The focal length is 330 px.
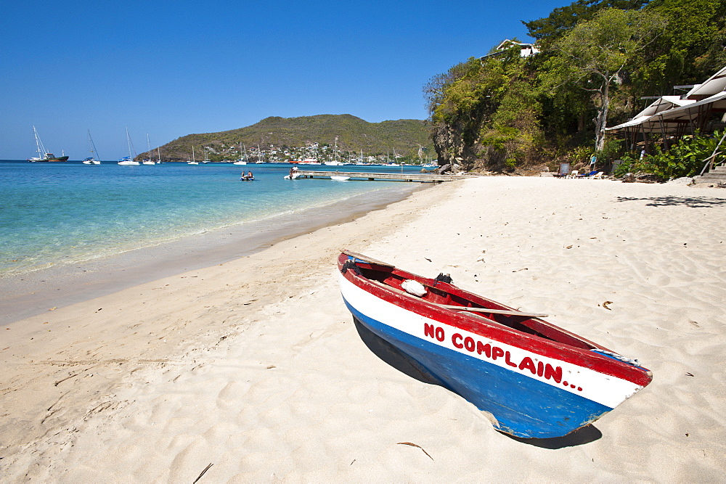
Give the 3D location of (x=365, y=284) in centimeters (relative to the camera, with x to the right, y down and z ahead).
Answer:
(2, 41, 315)

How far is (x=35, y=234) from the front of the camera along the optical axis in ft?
36.1

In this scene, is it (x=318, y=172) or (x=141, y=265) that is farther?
(x=318, y=172)

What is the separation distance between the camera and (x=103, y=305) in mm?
5414

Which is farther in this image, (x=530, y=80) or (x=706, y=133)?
(x=530, y=80)

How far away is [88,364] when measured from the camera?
3.56 m

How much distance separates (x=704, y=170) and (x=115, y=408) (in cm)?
2049

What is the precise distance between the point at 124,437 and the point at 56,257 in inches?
331

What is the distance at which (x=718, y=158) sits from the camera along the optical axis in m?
13.8

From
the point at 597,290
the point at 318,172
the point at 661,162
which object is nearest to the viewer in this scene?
the point at 597,290

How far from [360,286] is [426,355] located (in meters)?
0.90

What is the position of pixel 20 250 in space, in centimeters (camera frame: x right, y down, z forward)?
(-945, 24, 903)

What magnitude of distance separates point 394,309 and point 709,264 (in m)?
5.45

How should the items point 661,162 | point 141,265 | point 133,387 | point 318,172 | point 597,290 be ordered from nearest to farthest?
point 133,387 < point 597,290 < point 141,265 < point 661,162 < point 318,172

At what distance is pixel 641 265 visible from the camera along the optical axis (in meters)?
5.19

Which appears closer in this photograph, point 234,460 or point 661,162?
point 234,460

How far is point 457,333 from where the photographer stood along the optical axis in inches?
94.0

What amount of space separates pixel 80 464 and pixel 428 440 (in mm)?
2505

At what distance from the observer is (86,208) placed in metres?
17.6

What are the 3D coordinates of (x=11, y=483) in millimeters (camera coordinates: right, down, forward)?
(-2374, 1635, 2211)

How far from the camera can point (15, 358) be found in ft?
12.6

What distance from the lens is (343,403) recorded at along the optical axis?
2.78 meters

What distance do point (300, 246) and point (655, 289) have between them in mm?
7450
